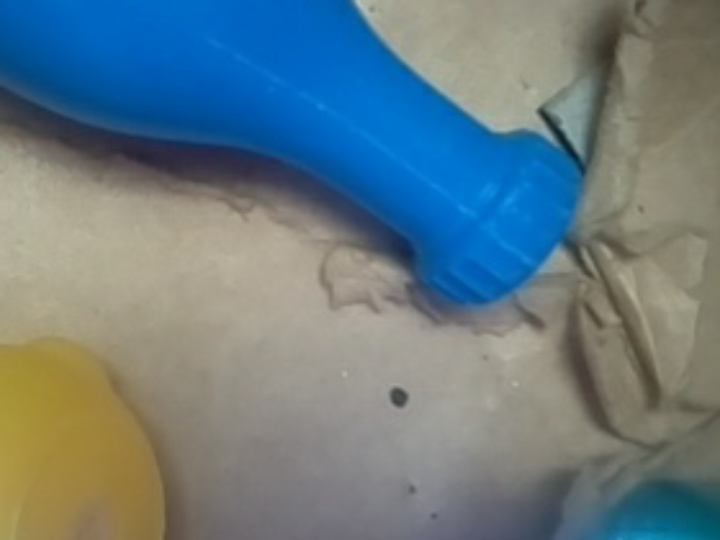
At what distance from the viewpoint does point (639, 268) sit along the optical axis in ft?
0.303

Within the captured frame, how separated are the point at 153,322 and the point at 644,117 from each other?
5.5cm

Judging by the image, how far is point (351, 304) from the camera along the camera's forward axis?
0.091 m

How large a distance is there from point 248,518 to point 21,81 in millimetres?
49

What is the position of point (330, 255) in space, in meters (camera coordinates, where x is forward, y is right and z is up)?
(0.091, -0.003, 0.001)

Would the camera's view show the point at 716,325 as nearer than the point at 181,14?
No

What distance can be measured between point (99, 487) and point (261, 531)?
2.3 cm

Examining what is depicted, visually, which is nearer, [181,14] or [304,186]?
[181,14]

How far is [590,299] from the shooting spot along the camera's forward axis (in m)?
0.092

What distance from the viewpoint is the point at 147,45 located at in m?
0.064

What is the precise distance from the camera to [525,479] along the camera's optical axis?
9.4 centimetres

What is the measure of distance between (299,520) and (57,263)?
3.7 cm

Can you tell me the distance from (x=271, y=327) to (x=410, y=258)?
0.016 metres

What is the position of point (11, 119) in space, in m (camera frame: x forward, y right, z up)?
(0.085, -0.036, 0.016)

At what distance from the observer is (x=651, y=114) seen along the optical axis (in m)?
0.093

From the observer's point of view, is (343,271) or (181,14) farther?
(343,271)

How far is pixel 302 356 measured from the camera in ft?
0.295

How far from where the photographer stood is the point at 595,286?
0.093 metres

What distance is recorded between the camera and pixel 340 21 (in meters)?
0.072

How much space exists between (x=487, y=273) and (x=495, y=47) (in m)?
0.029

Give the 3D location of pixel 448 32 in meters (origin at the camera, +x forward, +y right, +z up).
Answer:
(0.094, 0.010, 0.026)
